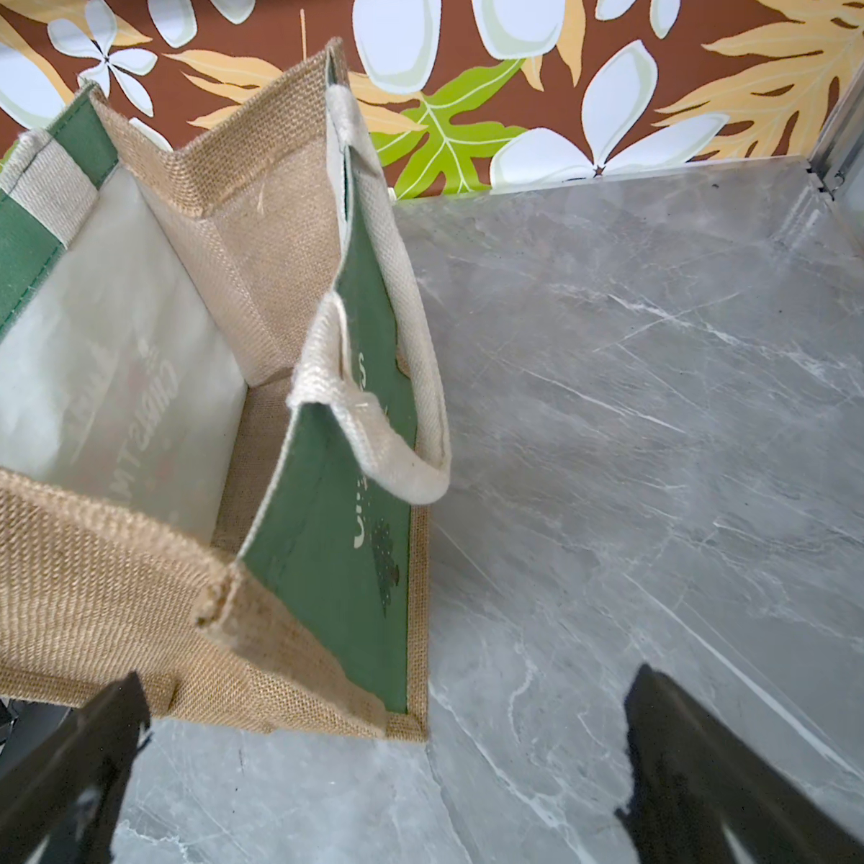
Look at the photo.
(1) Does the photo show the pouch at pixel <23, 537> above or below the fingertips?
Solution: In the photo, the pouch at pixel <23, 537> is above the fingertips.
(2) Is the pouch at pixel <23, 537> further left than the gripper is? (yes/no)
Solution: yes
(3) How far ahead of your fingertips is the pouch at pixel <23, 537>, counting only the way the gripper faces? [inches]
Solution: The forward distance from the fingertips along the gripper's pointing direction to the pouch at pixel <23, 537> is 1.6 inches.
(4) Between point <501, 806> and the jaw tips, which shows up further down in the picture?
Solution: Point <501, 806> is further down in the picture.
